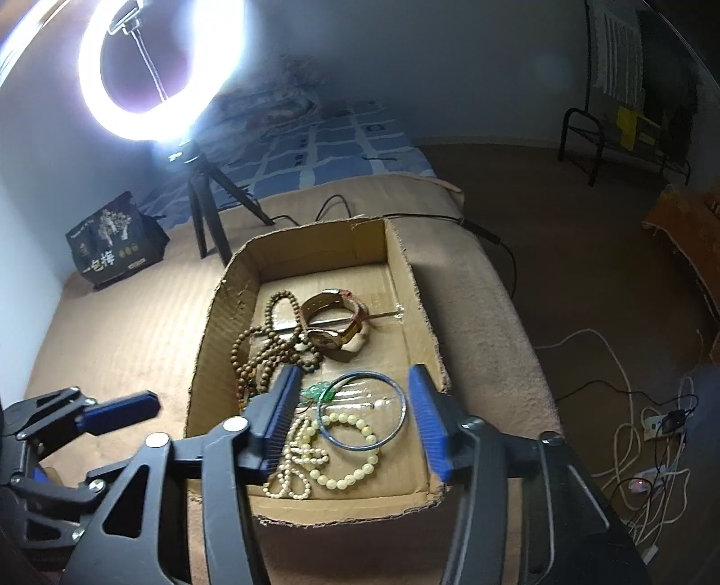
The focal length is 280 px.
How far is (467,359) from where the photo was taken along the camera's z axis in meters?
0.234

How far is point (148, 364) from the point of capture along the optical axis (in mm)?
278

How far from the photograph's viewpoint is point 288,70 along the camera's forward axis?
0.726 m

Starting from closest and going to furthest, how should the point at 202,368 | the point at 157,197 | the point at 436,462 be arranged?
the point at 436,462, the point at 202,368, the point at 157,197

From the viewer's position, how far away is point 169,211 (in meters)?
0.611

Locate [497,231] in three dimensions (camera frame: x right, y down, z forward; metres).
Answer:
(0.488, -0.231, 0.836)

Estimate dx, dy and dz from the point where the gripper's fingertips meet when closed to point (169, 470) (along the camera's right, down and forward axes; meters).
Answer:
(-0.054, 0.013, -0.075)

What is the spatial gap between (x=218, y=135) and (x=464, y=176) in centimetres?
107.8

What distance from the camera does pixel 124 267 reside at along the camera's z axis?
411 millimetres

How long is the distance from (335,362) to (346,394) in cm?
3.5

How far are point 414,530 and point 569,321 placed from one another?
0.681 meters

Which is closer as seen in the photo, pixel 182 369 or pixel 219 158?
pixel 182 369

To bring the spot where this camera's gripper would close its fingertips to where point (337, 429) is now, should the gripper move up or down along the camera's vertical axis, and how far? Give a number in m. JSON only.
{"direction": "down", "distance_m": 0.066}

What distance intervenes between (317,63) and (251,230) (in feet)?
3.004

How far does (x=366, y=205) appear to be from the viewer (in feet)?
1.362

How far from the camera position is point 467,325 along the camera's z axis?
0.258 meters

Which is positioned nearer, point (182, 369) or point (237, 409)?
point (237, 409)

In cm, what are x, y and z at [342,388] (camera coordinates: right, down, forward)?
(-1.0, 7.5, 22.7)

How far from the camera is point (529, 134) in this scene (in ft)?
4.078

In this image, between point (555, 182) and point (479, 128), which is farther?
point (479, 128)

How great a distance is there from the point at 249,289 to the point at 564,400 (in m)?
0.639

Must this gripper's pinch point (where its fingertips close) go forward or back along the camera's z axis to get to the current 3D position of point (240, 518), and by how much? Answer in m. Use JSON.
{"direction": "back", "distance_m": 0.086}

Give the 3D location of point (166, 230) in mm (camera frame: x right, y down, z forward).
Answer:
(-430, -157, 515)

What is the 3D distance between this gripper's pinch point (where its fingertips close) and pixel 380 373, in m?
0.103

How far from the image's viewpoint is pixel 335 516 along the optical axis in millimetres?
118

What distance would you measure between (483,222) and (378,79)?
0.958 meters

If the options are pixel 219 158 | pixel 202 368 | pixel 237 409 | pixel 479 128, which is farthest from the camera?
pixel 479 128
